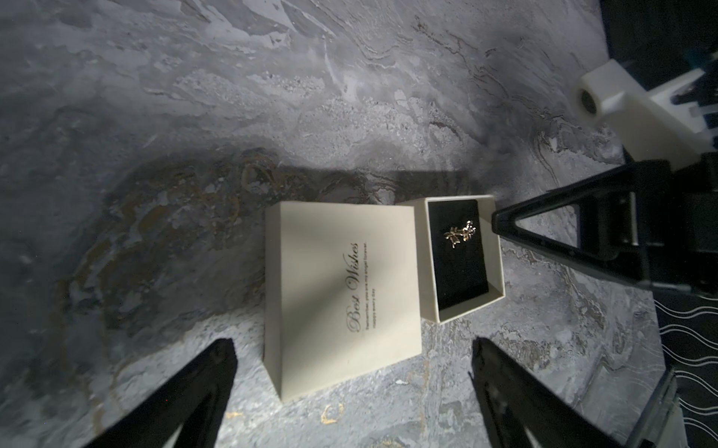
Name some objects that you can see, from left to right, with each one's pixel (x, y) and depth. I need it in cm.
- white gift box lid: [342, 294]; 12.0 cm
- gold earring: [456, 235]; 19.0 cm
- small open jewelry box: [460, 265]; 18.9 cm

